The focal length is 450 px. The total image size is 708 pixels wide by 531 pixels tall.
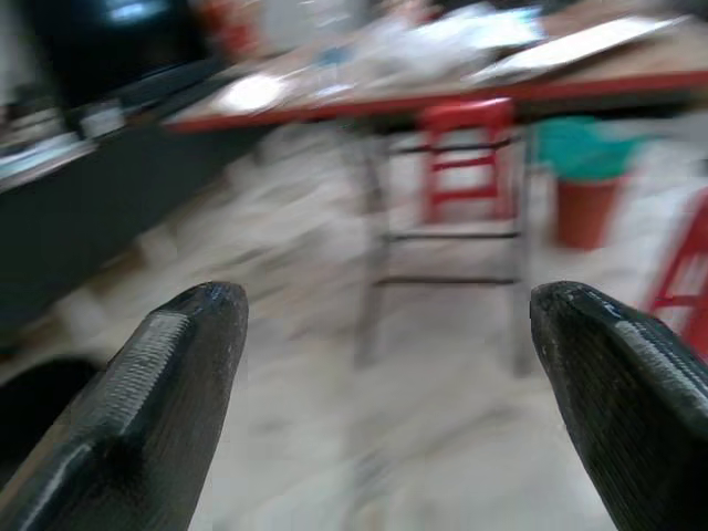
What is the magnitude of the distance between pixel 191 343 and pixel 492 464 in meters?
0.942

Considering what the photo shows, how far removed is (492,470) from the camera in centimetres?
86.9

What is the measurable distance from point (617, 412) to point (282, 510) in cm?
96.2

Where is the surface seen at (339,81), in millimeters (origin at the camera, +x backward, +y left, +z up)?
(-686, 31, 282)

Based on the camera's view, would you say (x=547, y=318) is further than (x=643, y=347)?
Yes

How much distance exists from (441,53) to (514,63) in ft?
0.366

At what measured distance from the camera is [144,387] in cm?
6.0

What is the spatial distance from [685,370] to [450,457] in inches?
36.86

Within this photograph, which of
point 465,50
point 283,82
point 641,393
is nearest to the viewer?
point 641,393

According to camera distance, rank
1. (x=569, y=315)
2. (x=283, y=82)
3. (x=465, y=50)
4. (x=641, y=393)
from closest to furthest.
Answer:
1. (x=641, y=393)
2. (x=569, y=315)
3. (x=465, y=50)
4. (x=283, y=82)

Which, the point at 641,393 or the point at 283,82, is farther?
the point at 283,82

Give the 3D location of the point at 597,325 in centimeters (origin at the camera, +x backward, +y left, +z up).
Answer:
(-7.5, -4.0, -1.0)

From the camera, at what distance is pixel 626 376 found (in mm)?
67

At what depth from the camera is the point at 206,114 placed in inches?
28.82

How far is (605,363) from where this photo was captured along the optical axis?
0.072 metres

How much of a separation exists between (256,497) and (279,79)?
2.699ft

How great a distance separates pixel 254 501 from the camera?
2.990 feet

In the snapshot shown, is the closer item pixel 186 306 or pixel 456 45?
pixel 186 306

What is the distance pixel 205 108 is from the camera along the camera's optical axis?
0.748 metres

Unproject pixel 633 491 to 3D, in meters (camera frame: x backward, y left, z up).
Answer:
(-0.067, -0.041, -0.034)

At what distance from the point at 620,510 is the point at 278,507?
0.962 m

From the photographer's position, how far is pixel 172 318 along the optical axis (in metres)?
0.074

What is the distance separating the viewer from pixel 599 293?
0.279ft
